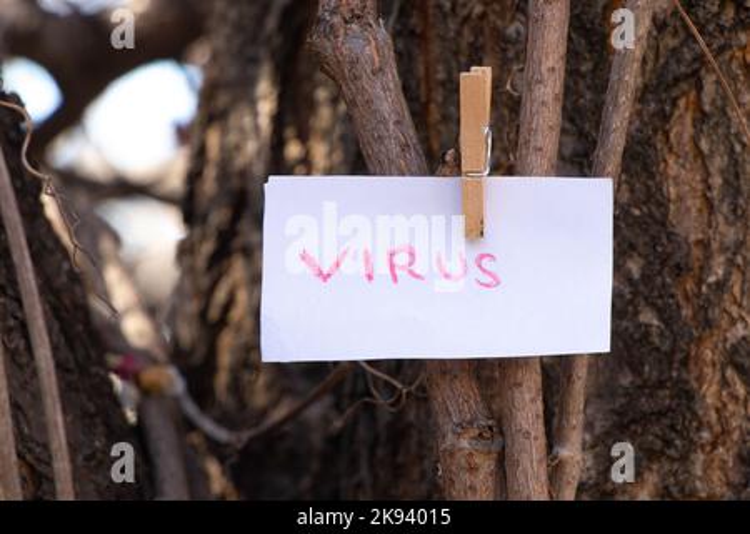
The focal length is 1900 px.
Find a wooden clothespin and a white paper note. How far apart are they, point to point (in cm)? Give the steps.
Wooden clothespin: pixel (475, 146), depth ≈ 79.2 cm
White paper note: pixel (430, 267), depth ≈ 81.3 cm
Gap in the image plane ≈ 5.4 cm
Depth gap = 81.3 − 79.2 = 2.1 cm
Distance = √(gap in the image plane² + depth gap²) = √(5.4² + 2.1²) = 5.8 cm
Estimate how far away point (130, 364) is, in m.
1.095
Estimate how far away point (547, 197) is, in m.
0.821
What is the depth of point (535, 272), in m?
0.819
